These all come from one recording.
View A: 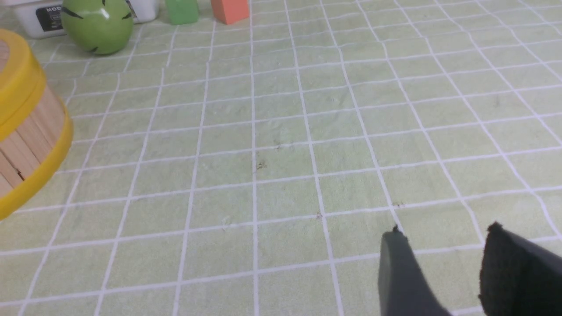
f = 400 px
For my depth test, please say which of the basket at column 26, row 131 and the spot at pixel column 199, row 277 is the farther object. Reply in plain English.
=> The basket at column 26, row 131 is deeper.
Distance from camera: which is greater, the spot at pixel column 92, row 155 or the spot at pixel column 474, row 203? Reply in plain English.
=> The spot at pixel column 92, row 155 is the farther one.
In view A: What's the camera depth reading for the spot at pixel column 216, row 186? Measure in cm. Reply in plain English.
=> Depth: 31.4 centimetres.
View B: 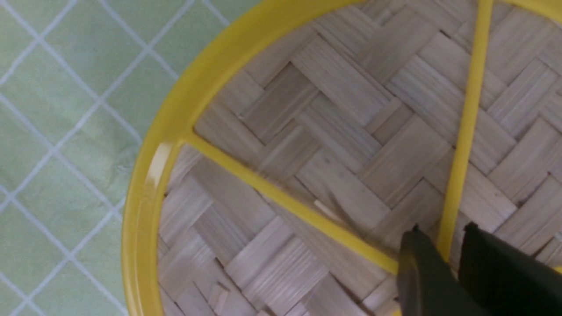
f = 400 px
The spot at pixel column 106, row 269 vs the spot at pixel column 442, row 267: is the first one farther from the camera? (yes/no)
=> Yes.
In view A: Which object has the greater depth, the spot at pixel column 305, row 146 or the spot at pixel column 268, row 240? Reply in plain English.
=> I'd go with the spot at pixel column 305, row 146.
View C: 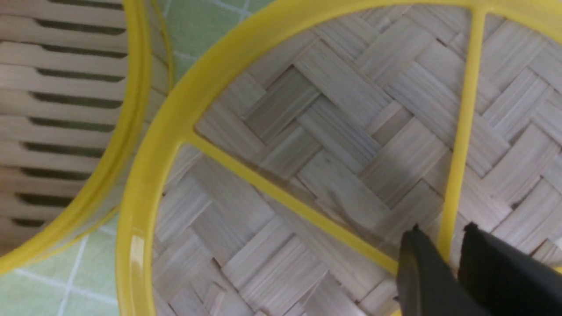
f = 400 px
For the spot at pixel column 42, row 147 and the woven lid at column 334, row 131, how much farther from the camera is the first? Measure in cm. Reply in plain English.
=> The gap is 9.7 centimetres.
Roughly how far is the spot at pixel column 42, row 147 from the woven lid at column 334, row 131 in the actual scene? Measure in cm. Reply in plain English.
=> Roughly 19.2 centimetres.
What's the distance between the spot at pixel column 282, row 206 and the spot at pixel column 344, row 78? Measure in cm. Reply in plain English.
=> About 5.2 centimetres, straight-line.
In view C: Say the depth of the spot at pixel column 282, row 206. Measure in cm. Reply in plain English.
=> The spot at pixel column 282, row 206 sits about 14.5 centimetres away.
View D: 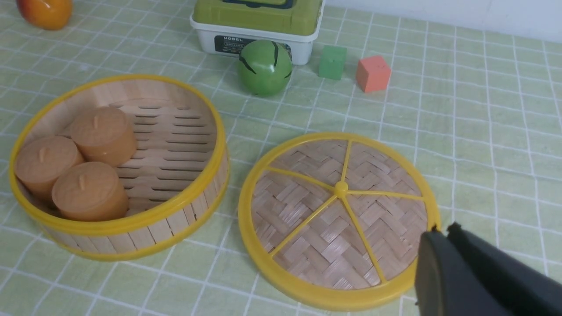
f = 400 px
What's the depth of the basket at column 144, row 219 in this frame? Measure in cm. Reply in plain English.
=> Estimated at 38.0 centimetres.
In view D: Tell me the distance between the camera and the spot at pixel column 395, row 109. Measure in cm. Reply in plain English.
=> 57.8 centimetres or so.
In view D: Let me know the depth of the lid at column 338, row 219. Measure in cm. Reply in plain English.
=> The depth is 42.1 centimetres.
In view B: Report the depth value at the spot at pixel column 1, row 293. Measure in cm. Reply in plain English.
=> I'd estimate 24.0 centimetres.
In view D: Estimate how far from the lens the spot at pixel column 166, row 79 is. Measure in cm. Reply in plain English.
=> It's about 50.9 centimetres away.
